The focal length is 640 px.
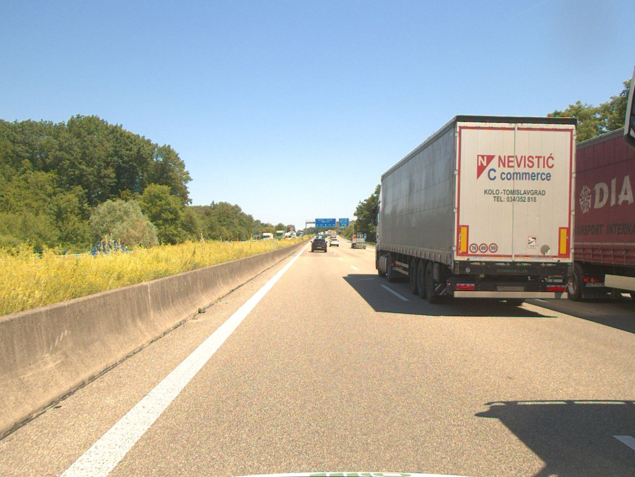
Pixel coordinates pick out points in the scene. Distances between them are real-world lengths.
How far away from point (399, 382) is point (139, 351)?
3.66 metres

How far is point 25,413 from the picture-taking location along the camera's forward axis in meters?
5.39

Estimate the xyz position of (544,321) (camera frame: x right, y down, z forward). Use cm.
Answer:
(465, 162, 1309)

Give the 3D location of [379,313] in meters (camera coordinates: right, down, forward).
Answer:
(1.39, 1.60, 14.46)

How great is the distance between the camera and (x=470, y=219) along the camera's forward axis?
12071mm

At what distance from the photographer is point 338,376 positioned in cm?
753

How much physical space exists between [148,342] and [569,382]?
224 inches

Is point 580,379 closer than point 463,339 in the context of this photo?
Yes

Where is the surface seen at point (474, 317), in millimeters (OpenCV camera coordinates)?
(3375, 1620, 13782)

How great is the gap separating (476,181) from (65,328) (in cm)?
800

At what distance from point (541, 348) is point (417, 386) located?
3428 millimetres

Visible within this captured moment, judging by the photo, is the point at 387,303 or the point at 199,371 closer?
the point at 199,371

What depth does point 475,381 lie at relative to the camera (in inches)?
289

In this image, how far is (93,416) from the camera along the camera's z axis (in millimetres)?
5846

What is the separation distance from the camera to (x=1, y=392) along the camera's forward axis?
17.1 ft

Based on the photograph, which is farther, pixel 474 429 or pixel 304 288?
pixel 304 288

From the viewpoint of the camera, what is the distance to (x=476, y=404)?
635cm

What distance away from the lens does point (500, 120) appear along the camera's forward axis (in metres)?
12.1

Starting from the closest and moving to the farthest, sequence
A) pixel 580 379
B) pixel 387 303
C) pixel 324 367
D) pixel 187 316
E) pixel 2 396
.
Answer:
pixel 2 396 → pixel 580 379 → pixel 324 367 → pixel 187 316 → pixel 387 303

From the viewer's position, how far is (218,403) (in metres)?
6.28

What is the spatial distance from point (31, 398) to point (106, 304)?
2.55 m

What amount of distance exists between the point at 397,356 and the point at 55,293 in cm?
454

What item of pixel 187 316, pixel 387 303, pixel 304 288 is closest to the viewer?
pixel 187 316
